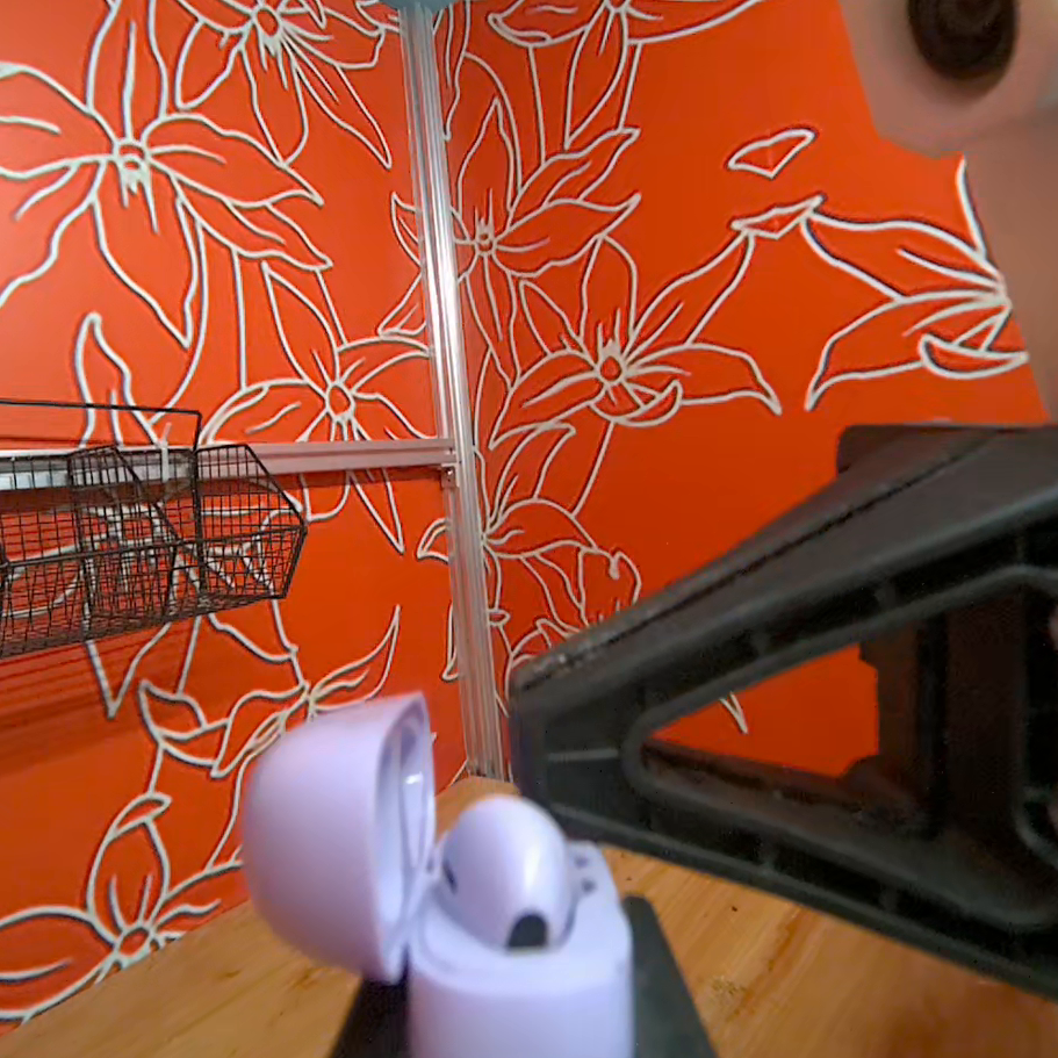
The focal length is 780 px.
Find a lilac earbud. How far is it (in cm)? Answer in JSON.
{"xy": [506, 892], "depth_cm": 6.9}
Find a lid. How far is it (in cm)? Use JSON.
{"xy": [336, 825], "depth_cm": 7.0}
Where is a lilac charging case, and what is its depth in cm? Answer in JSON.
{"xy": [522, 1019], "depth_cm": 6.2}
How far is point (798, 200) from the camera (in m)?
0.774
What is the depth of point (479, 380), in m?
1.037
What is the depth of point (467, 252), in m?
1.033
